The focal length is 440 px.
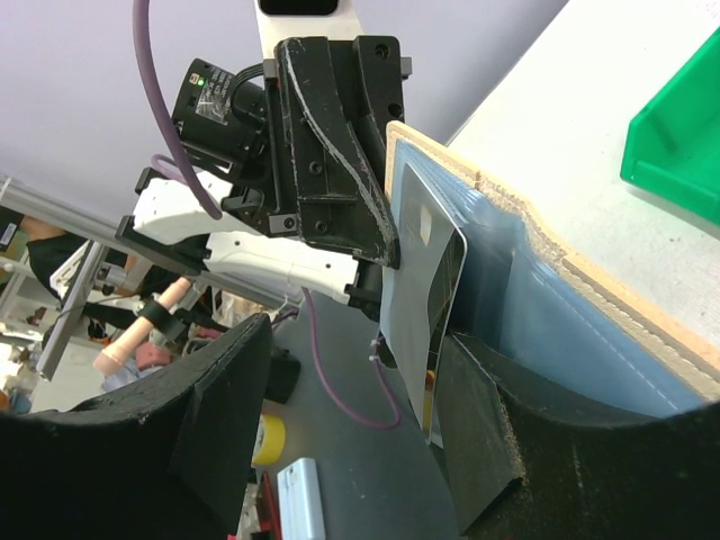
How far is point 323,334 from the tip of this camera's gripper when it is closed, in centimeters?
69.9

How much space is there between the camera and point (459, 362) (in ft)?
0.35

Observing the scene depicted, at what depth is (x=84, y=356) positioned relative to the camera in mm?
2703

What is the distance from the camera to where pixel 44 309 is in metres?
2.57

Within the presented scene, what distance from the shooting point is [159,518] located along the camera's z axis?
6.9 cm

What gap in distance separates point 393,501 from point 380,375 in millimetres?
176

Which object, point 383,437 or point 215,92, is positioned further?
point 383,437

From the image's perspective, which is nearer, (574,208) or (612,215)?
(612,215)

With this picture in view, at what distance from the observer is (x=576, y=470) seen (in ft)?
0.18

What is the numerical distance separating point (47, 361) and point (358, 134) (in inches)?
34.60

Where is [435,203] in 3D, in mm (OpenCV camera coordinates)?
(24, -20, 134)

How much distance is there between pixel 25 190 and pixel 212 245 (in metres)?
0.33

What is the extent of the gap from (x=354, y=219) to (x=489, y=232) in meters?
0.09

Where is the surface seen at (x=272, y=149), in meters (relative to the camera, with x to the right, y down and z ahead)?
(-0.045, -0.063, 0.235)

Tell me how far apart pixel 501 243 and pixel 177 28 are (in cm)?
63.2

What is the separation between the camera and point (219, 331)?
1.00 m

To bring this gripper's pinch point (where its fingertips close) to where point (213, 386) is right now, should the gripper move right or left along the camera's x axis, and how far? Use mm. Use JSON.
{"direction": "left", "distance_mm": 26}

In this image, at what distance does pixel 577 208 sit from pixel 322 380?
0.48 meters

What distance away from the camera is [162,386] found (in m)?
0.08

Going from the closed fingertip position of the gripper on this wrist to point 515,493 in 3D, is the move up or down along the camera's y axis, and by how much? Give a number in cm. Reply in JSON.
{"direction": "down", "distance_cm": 1.8}

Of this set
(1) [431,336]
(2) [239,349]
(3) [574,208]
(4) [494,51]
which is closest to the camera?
(2) [239,349]

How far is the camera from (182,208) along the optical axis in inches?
17.71

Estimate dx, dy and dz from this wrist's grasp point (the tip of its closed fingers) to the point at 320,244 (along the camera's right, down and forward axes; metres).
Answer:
(-0.016, -0.030, 0.070)

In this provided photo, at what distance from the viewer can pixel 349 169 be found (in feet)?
0.62

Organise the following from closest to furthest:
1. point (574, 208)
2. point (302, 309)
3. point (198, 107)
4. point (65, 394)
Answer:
point (198, 107), point (574, 208), point (302, 309), point (65, 394)

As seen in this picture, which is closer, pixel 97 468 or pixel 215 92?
pixel 97 468

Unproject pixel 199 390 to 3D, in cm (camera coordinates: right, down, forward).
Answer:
(-2.9, 2.3, 8.2)
